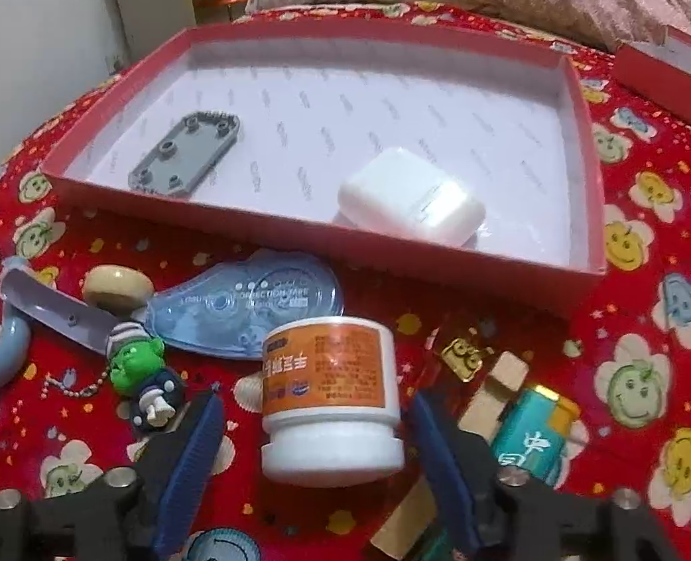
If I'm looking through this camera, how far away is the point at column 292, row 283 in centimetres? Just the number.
14.8
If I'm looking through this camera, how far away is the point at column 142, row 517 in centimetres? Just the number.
6.3
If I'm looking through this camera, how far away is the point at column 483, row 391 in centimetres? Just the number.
12.7
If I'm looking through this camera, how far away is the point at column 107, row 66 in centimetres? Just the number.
120.5
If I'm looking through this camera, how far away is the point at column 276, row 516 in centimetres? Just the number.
11.6
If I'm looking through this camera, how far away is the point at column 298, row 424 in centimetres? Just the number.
10.0
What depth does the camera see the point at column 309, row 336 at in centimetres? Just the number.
11.0
